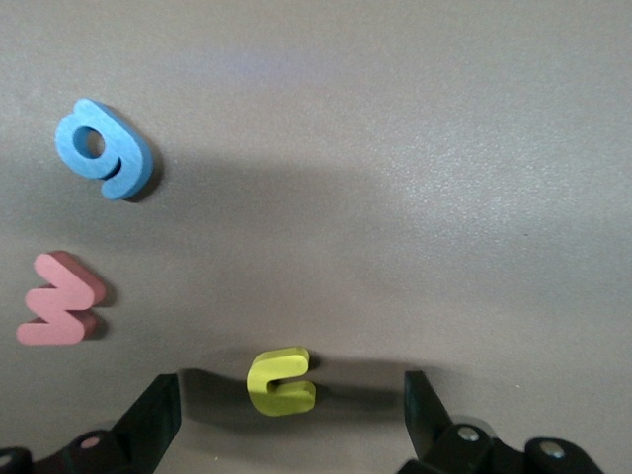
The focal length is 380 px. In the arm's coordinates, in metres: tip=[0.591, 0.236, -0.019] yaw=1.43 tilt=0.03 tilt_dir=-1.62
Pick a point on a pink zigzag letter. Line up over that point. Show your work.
Pink zigzag letter: at (75, 290)
Spot straight below the gripper: (293, 377)
Gap right in the image ≈ -0.077 m
Gap up in the image ≈ 0.045 m
Image right, in the arm's axes = (cos(yaw), sin(yaw)) = (cos(1.43), sin(1.43)) = (0.140, 0.990)
Image up, in the arm's axes = (-sin(yaw), cos(yaw)) = (-0.990, 0.140)
Move = gap right * image right + gap up * image up = -0.077 * (0.140, 0.990) + 0.045 * (-0.990, 0.140) = (-0.055, -0.070) m
Target = tip + move = (0.591, 0.236) + (-0.055, -0.070) = (0.536, 0.166) m
Length of the move = sqrt((-0.055)^2 + (-0.070)^2) = 0.089 m
Lined up before moving (within 0.02 m)? 0.089 >= 0.02, so no
